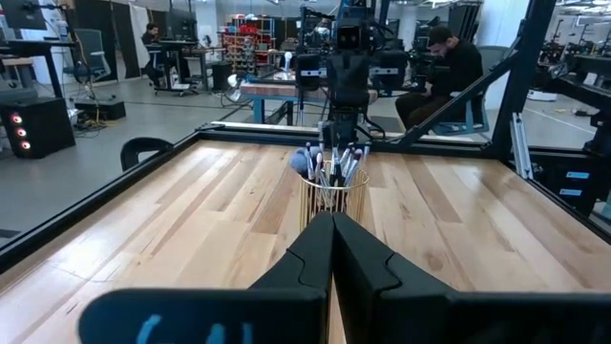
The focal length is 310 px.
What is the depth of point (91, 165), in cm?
266.6
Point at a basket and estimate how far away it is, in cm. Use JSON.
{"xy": [323, 199], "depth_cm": 32.4}
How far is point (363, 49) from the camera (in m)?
0.546
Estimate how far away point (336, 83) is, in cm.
53.3
